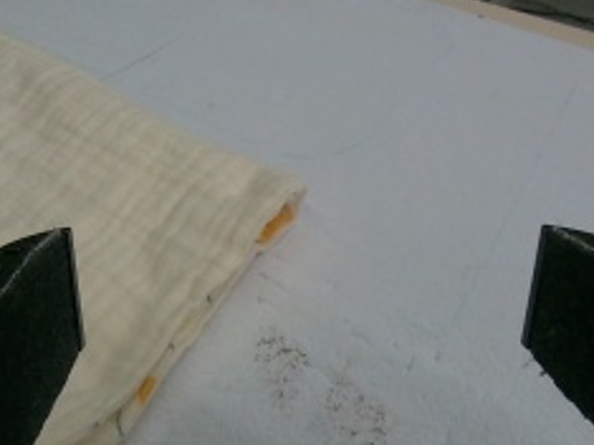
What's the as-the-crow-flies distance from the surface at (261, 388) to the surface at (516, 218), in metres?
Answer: 0.131 m
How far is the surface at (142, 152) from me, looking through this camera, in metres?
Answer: 0.242 m
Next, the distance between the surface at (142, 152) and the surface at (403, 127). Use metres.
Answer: 0.125 m
